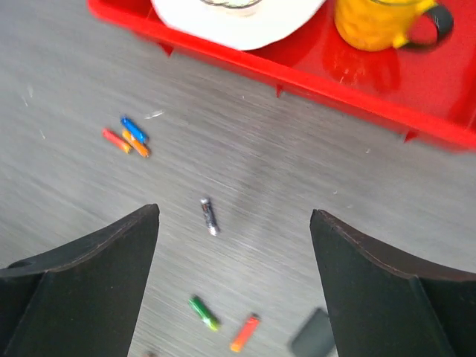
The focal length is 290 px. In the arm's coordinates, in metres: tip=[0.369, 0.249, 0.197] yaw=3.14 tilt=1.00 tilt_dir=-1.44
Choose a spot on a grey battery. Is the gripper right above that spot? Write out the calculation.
Grey battery: pixel (210, 221)
Spot straight below the gripper: (268, 211)
Error right in the image ≈ -0.065 m
Error up in the image ≈ -0.010 m
Image right, in the arm's axes = (cos(yaw), sin(yaw)) = (cos(3.14), sin(3.14)) = (-1.000, 0.002)
Image up, in the arm's axes = (-sin(yaw), cos(yaw)) = (-0.002, -1.000)
Move = error right * image right + error up * image up = -0.065 * (-1.000, 0.002) + (-0.010) * (-0.002, -1.000) = (0.065, 0.010) m
Target = tip + move = (0.369, 0.249) + (0.065, 0.010) = (0.434, 0.259) m
Distance to move = sqrt(0.065^2 + 0.010^2) = 0.066 m
Lined up (within 0.02 m)? 0.066 >= 0.02, so no
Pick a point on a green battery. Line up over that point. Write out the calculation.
Green battery: pixel (209, 319)
Spot straight below the gripper: (268, 211)
Error right in the image ≈ -0.066 m
Error up in the image ≈ -0.118 m
Image right, in the arm's axes = (cos(yaw), sin(yaw)) = (cos(3.14), sin(3.14)) = (-1.000, 0.002)
Image up, in the arm's axes = (-sin(yaw), cos(yaw)) = (-0.002, -1.000)
Move = error right * image right + error up * image up = -0.066 * (-1.000, 0.002) + (-0.118) * (-0.002, -1.000) = (0.066, 0.118) m
Target = tip + move = (0.369, 0.249) + (0.066, 0.118) = (0.435, 0.367) m
Distance to move = sqrt(0.066^2 + 0.118^2) = 0.135 m
Lined up before the move (within 0.02 m)? 0.135 >= 0.02, so no
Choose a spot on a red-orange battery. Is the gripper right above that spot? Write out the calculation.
Red-orange battery: pixel (108, 134)
Spot straight below the gripper: (268, 211)
Error right in the image ≈ -0.197 m
Error up in the image ≈ 0.095 m
Image right, in the arm's axes = (cos(yaw), sin(yaw)) = (cos(3.14), sin(3.14)) = (-1.000, 0.002)
Image up, in the arm's axes = (-sin(yaw), cos(yaw)) = (-0.002, -1.000)
Move = error right * image right + error up * image up = -0.197 * (-1.000, 0.002) + 0.095 * (-0.002, -1.000) = (0.197, -0.095) m
Target = tip + move = (0.369, 0.249) + (0.197, -0.095) = (0.566, 0.154) m
Distance to move = sqrt(0.197^2 + (-0.095)^2) = 0.219 m
Lined up (within 0.02 m)? 0.219 >= 0.02, so no
